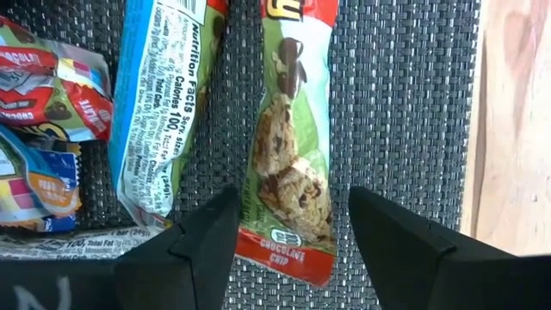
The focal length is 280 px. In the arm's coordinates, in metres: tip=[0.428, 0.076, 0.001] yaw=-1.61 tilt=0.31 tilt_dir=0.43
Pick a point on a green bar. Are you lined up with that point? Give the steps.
Green bar: pixel (288, 138)
Going straight down, the gripper lands at: (300, 201)
Error right in the picture ≈ -0.004 m
Error up in the picture ≈ 0.025 m
Picture right, in the arm's axes = (cos(yaw), sin(yaw)) = (cos(-1.61), sin(-1.61)) = (-0.039, -0.999)
Picture up, in the arm's axes = (-sin(yaw), cos(yaw)) = (0.999, -0.039)
Move = error right · picture right + error up · picture up = -0.004 · (-0.039, -0.999) + 0.025 · (0.999, -0.039) = (0.025, 0.003) m
New position = tip + move = (0.428, 0.076) + (0.025, 0.003) = (0.453, 0.079) m
Distance to move = √(0.025² + 0.003²) = 0.025 m
Lined up (within 0.02 m)? 0.025 ≥ 0.02, so no
